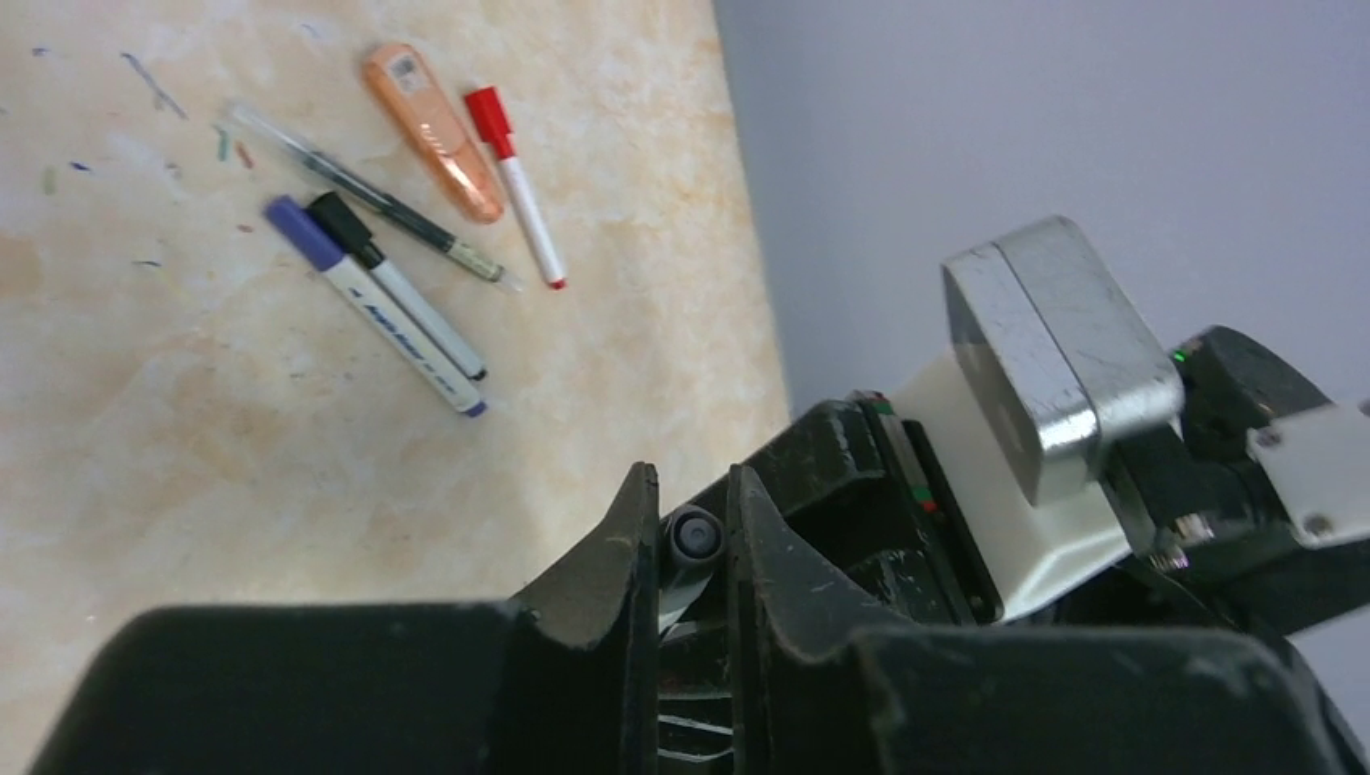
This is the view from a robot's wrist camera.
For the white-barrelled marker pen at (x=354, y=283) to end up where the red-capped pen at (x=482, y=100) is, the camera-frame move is 3.7 centimetres right, 9.5 centimetres up and 4.9 centimetres forward.
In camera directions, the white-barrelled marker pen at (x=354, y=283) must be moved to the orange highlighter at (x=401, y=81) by 1.3 centimetres right, 8.9 centimetres up and 1.3 centimetres forward.
